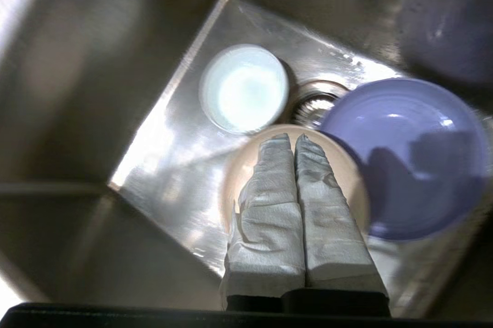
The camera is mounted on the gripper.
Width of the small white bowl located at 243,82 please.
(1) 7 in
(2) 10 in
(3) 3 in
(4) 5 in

4

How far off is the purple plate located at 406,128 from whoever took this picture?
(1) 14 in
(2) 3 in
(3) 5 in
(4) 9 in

1

